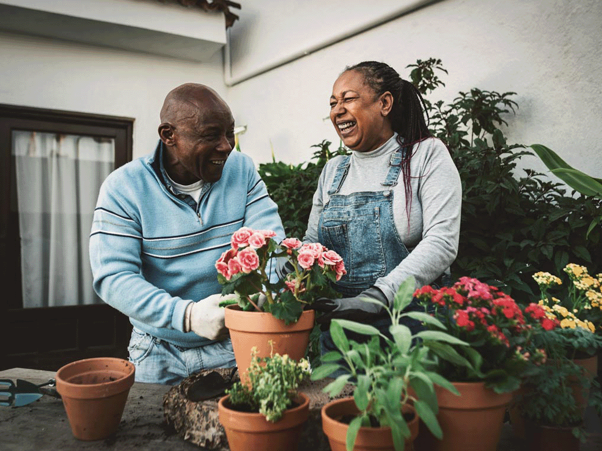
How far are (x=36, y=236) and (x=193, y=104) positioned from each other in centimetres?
424

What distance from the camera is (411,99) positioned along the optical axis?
173 cm

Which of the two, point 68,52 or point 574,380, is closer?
point 574,380

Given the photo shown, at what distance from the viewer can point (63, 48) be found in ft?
16.1

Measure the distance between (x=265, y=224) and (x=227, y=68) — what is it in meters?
4.51

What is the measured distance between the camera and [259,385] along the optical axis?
37.9 inches

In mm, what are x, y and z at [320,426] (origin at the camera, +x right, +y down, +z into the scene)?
(46, 465, 1096)

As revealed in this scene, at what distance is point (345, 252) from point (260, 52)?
4.19m

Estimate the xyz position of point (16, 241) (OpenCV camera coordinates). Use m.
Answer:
(-2.90, 0.16, 4.88)

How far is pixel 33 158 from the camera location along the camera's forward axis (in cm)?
498

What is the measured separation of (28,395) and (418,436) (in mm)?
1132

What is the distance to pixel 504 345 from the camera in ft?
2.96

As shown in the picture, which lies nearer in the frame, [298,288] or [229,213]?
[298,288]

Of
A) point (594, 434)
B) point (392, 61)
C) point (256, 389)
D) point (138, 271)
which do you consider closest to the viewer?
point (256, 389)

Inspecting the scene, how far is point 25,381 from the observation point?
57.4 inches

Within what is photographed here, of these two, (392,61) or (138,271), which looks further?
(392,61)

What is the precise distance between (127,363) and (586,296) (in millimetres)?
1330

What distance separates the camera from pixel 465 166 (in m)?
2.48

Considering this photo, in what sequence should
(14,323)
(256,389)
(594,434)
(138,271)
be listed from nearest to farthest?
(256,389), (594,434), (138,271), (14,323)

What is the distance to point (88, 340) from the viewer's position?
5.09 metres

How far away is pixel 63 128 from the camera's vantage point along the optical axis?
5.05 metres

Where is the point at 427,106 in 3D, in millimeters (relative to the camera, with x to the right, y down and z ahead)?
(823, -778, 3077)

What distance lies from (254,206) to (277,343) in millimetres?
772
